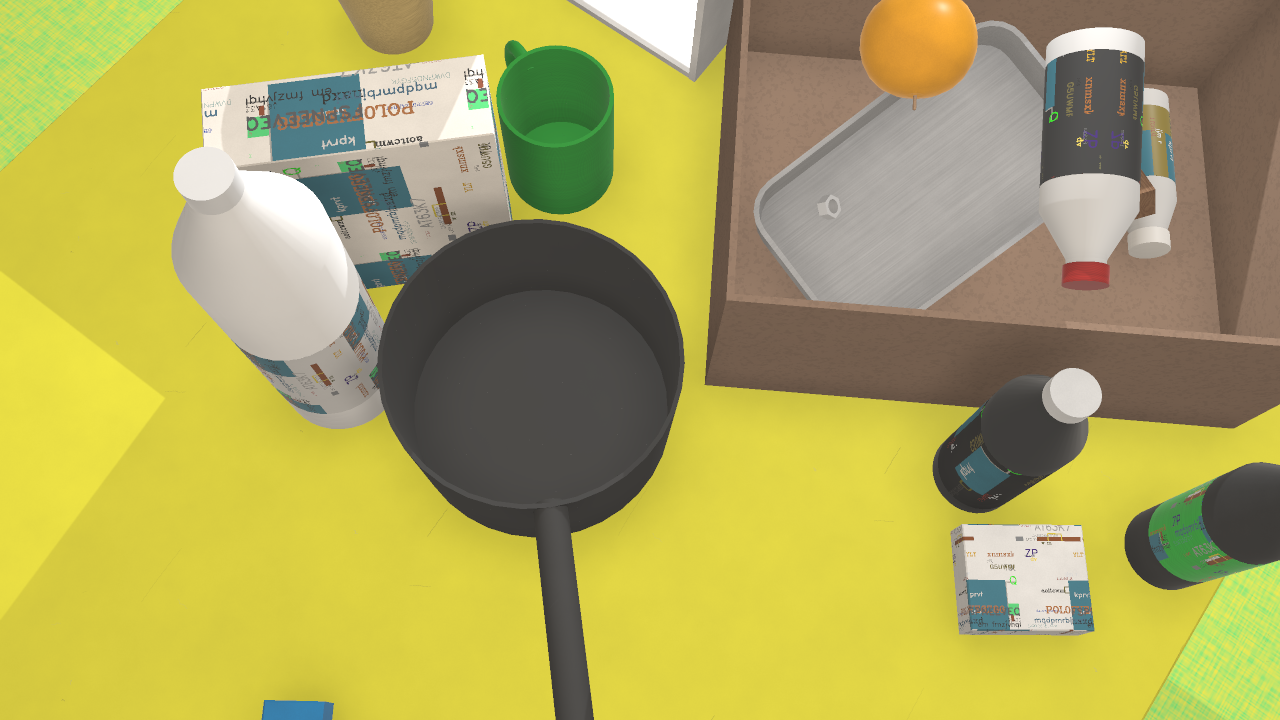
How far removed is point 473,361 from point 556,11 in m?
0.320

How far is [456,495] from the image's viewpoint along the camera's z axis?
73.2cm

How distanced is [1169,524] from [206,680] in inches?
26.01

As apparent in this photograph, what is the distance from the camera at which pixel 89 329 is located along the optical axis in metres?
0.865

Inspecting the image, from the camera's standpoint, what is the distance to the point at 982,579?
78.9 cm

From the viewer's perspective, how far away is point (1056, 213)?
756 mm

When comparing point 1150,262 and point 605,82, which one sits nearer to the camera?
point 605,82

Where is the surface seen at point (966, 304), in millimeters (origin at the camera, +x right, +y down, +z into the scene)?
(253, -43, 886)

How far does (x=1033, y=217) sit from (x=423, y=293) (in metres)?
0.452

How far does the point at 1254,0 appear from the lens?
84.6cm

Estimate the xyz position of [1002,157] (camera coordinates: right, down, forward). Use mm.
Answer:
(272, -152, 858)

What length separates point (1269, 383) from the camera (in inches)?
30.07

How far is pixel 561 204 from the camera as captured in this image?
89.0 cm

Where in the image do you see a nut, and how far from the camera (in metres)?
(832,206), 0.870 metres

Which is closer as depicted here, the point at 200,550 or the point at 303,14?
the point at 200,550

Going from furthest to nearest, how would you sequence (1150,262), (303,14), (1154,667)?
(303,14)
(1150,262)
(1154,667)

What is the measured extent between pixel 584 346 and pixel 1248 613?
1125 mm

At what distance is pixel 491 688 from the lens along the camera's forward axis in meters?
0.786

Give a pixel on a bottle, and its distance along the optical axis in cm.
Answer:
(1091, 147), 74.3 cm
